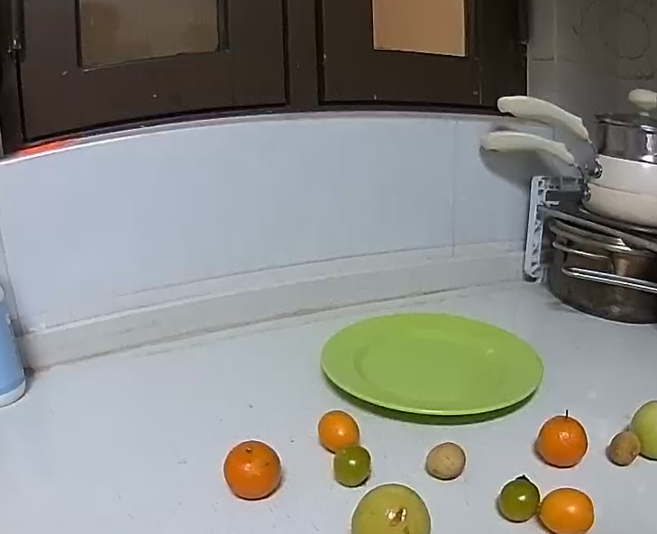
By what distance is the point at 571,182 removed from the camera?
31.50 inches

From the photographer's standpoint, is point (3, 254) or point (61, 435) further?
point (3, 254)

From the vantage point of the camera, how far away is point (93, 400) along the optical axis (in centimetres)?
51.0

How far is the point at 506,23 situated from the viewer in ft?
2.640

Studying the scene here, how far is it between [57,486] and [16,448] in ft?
0.285

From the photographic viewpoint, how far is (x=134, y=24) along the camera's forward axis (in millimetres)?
629

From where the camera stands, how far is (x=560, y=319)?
2.241ft

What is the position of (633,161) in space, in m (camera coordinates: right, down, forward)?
(0.395, -0.161, 0.650)

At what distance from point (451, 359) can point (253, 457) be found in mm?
271

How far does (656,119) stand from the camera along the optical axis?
2.158 ft

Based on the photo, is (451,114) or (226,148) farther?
(451,114)

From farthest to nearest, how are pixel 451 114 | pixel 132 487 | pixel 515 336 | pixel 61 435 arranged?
pixel 451 114, pixel 515 336, pixel 61 435, pixel 132 487

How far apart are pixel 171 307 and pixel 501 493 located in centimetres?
44.0

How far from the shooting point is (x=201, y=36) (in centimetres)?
66.5

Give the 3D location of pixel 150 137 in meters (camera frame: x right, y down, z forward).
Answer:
(-0.198, -0.153, 0.596)

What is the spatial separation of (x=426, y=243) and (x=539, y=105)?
251 mm

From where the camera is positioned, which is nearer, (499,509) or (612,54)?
(499,509)

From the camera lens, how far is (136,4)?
62.2 cm

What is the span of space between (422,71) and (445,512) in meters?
0.630

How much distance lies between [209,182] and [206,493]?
37.7 centimetres

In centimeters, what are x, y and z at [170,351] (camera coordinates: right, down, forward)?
(-18.2, 9.2, 61.5)

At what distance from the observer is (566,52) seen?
2.520 feet

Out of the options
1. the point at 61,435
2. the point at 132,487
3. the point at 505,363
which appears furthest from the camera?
the point at 505,363
